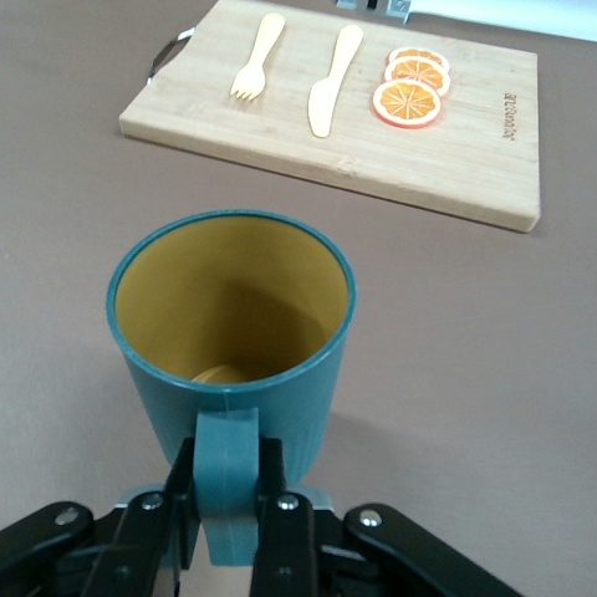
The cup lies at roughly 20.5cm from the camera.
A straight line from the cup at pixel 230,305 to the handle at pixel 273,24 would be 38.1cm long.
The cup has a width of 7.0cm.
